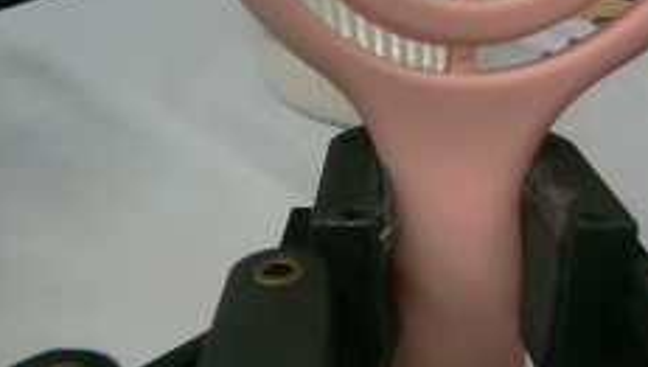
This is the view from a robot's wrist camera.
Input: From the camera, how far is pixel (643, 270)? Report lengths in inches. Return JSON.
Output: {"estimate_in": 2.6}
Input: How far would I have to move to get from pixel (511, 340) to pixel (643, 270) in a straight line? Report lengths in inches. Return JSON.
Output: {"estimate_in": 1.0}
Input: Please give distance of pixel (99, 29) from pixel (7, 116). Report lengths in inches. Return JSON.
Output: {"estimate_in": 4.9}
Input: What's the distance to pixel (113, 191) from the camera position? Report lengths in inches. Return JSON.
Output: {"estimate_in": 12.4}
